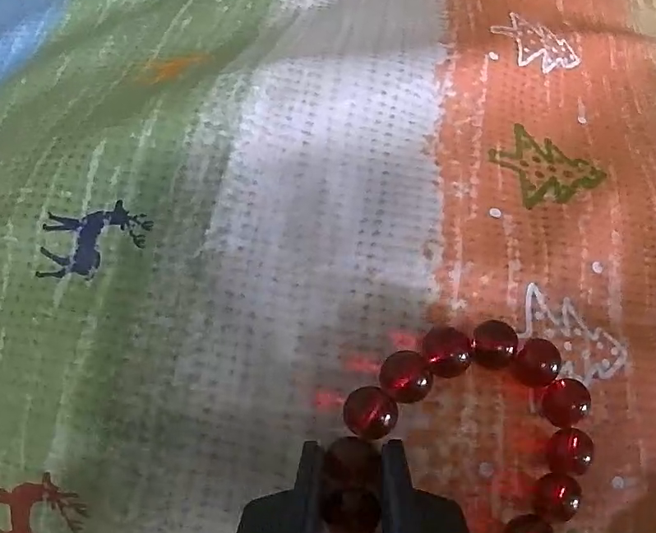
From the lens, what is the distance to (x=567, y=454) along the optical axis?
0.366 feet

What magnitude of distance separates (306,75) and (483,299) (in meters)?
0.102

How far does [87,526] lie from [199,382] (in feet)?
0.155

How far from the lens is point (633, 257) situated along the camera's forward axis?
0.477 feet

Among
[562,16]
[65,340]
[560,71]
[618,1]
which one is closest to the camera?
[65,340]

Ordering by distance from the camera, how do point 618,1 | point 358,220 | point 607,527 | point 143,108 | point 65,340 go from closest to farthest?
1. point 607,527
2. point 65,340
3. point 358,220
4. point 143,108
5. point 618,1

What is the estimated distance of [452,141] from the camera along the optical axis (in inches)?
6.48

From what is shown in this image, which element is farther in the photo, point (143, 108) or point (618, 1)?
point (618, 1)

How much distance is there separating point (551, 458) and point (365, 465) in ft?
0.161

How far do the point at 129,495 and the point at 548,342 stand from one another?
0.116m

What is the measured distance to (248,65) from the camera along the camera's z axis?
0.588ft

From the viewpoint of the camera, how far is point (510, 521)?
0.350 feet

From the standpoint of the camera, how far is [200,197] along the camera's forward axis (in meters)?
0.149

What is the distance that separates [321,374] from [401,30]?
148 mm

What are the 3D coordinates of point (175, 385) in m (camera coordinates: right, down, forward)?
(-0.039, 0.029, 0.121)

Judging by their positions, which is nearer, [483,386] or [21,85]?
[483,386]

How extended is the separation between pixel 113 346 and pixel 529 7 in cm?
23.3

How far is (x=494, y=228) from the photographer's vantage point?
14.9 cm

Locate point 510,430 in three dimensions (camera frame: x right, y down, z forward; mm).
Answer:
(47, 41, 119)

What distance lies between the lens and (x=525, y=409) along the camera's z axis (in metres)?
0.122

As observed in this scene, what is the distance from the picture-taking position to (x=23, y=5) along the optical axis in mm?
221

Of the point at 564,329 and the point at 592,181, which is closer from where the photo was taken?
the point at 564,329

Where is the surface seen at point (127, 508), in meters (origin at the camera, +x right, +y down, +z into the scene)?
(-0.049, 0.056, 0.105)
